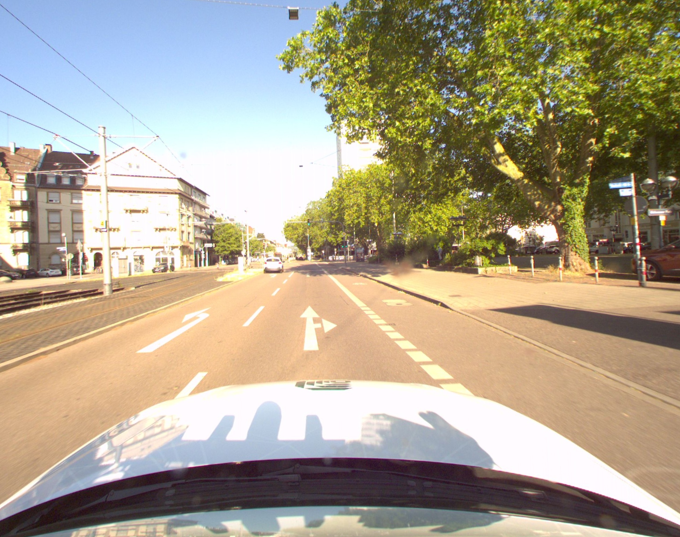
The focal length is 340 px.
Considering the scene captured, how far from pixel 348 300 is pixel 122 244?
212ft

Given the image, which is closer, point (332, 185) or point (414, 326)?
point (414, 326)

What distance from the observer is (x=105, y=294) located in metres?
16.5

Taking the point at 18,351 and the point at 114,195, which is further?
the point at 114,195

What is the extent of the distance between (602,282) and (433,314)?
8171mm

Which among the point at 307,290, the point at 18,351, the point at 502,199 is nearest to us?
the point at 18,351

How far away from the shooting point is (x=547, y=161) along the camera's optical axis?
658 inches

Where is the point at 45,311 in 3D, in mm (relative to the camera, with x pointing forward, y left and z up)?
(11640, 10622, -1521)

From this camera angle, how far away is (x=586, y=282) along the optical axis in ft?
44.2

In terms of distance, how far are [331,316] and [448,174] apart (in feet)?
64.2

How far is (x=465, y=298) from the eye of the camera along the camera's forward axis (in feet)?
36.6

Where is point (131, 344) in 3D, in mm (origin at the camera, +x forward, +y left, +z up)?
(6119, 3881, -1376)

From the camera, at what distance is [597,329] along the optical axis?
253 inches

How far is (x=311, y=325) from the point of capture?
7902 mm

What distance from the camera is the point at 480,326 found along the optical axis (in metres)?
7.66

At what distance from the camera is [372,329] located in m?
7.35

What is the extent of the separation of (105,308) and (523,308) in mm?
12430

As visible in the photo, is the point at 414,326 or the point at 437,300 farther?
the point at 437,300

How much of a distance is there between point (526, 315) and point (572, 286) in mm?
5811

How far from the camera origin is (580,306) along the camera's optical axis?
870 centimetres

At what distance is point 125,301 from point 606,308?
578 inches

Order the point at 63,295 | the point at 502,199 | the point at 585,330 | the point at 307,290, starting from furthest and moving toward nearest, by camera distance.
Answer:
1. the point at 502,199
2. the point at 63,295
3. the point at 307,290
4. the point at 585,330

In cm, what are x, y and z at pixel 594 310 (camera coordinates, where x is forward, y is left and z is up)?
(817, -573, -91)
